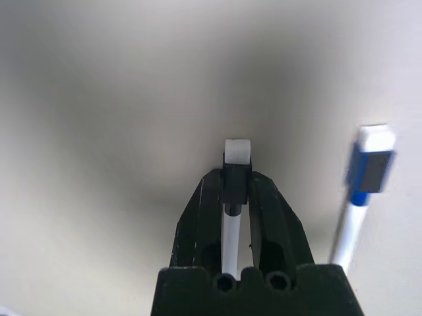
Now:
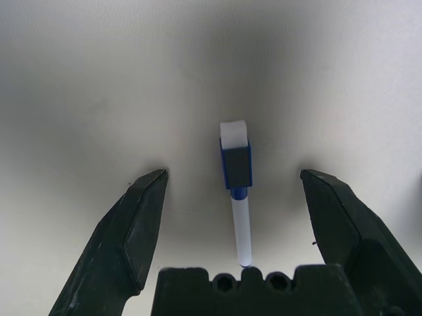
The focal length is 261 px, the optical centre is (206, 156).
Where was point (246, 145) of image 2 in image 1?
moved
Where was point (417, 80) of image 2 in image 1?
out of view
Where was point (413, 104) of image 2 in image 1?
out of view
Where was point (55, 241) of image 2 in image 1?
hidden
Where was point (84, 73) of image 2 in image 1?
[280, 89]
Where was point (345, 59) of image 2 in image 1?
out of view
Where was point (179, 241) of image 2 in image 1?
hidden
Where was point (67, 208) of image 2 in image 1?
hidden
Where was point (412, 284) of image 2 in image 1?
on the gripper
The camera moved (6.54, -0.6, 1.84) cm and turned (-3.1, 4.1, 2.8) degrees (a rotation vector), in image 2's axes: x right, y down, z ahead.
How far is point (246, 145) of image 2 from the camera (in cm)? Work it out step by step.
Match in image 1: it moved, so can't triangulate
Estimated depth ≈ 10.9 cm
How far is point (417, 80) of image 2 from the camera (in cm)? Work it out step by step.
Match in image 1: out of view, so can't triangulate
Estimated depth ≈ 9.6 cm
